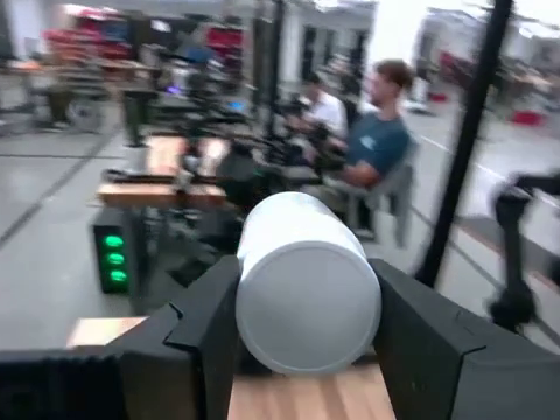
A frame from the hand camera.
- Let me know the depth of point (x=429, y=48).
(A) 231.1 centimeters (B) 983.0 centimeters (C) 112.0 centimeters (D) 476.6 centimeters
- D
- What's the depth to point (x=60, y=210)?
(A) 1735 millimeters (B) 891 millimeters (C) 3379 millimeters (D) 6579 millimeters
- C
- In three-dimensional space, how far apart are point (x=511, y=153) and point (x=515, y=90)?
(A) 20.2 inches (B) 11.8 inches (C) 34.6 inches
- C
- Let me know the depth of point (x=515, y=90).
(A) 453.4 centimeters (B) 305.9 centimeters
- A
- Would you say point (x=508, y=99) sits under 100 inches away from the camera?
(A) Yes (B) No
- B
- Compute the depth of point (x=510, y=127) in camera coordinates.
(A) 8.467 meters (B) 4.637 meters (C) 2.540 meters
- B
